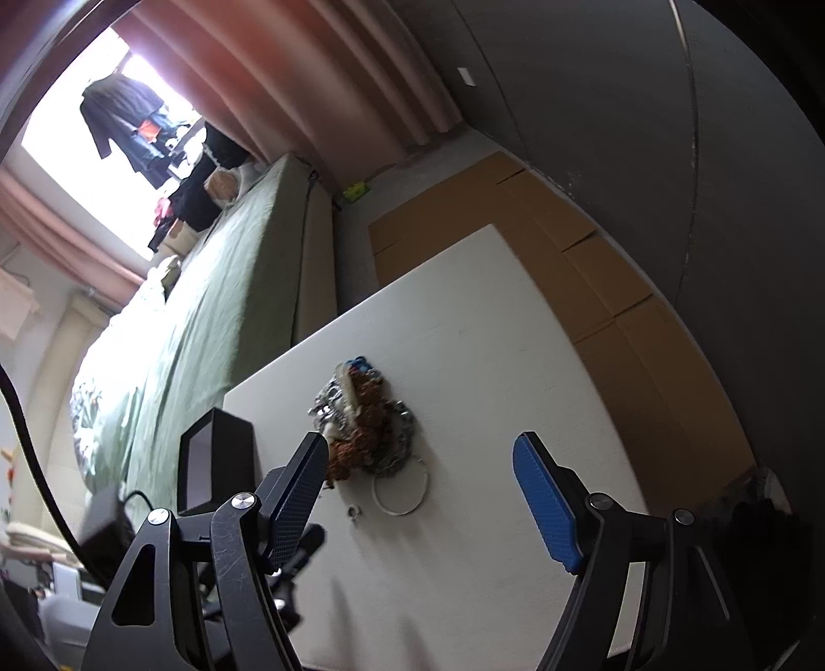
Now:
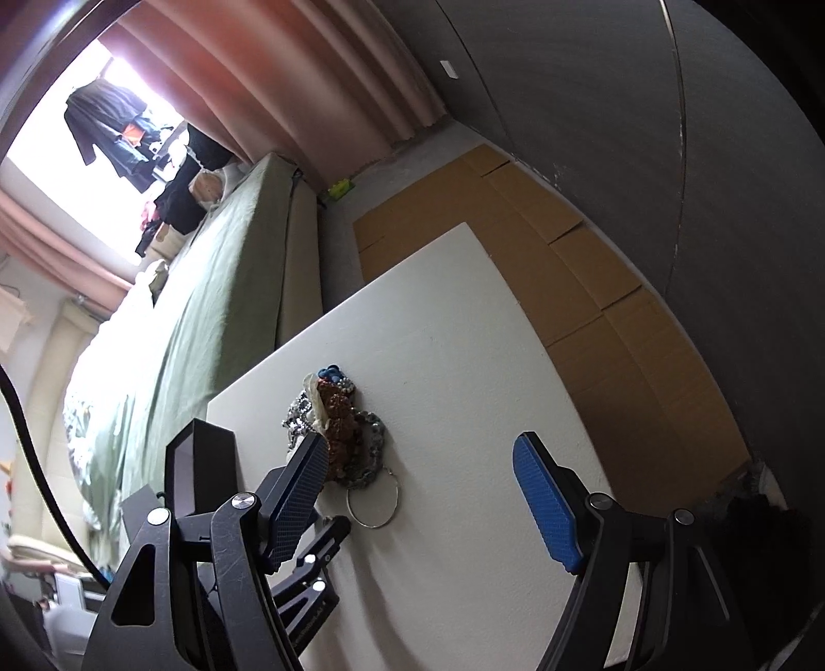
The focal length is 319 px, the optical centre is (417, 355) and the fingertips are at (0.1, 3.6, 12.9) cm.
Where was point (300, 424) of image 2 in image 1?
[329, 411]
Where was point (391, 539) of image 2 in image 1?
[418, 526]
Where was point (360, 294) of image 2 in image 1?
[387, 289]
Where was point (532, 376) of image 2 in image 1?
[558, 368]
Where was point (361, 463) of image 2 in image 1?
[390, 450]
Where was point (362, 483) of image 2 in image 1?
[389, 471]
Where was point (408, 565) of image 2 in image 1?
[433, 553]
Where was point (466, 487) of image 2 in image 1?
[495, 473]
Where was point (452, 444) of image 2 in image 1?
[482, 432]
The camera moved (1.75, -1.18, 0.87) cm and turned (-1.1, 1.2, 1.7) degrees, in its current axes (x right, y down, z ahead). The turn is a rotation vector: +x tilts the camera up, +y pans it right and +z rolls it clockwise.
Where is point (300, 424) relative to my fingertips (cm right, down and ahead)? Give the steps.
Same point in image 1: (329, 411)
Lens distortion: too large to triangulate
Depth by eye: about 24.1 cm
Right of the camera: about -9.4 cm
Down from the camera: about 5.6 cm
Offset = (right, down, depth) - fingertips = (-9.4, 5.6, 24.1) - (0.1, 3.6, 12.9) = (-9.5, 2.0, 11.2) cm
Would closing now pinch that exact spot? no
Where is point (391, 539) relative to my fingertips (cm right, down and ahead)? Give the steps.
Same point in image 1: (418, 526)
Lens distortion: too large to triangulate
Depth by eye: about 19.6 cm
Right of the camera: about -1.8 cm
Down from the camera: about 12.8 cm
Offset = (right, down, depth) - fingertips = (-1.8, 12.8, 19.6) - (0.1, 3.6, 12.9) = (-1.9, 9.2, 6.7) cm
Would closing now pinch that exact spot? no
